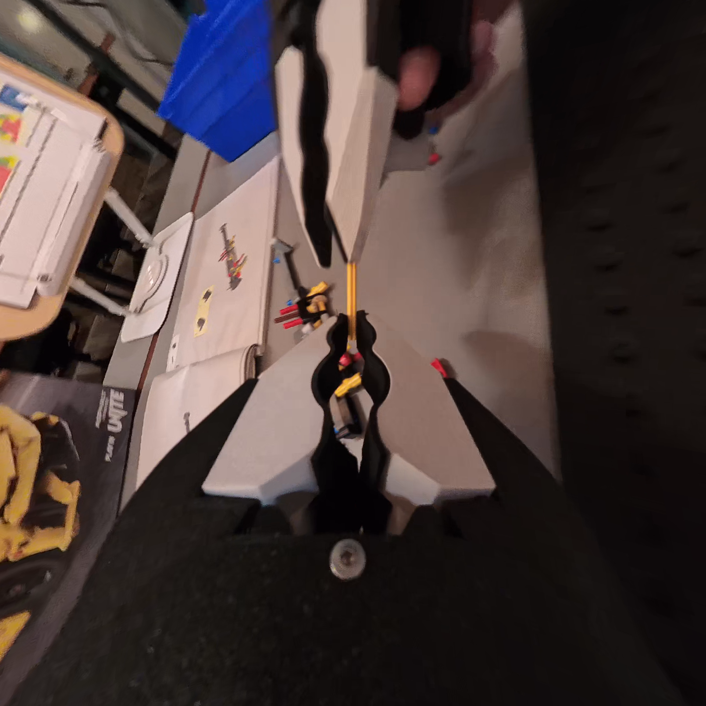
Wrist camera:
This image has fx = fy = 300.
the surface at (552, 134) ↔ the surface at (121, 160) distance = 4.807 m
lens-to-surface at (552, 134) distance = 0.170 m
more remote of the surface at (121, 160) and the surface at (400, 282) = The surface at (121, 160)
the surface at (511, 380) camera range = 0.162 m
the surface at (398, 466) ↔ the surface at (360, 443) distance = 0.139 m
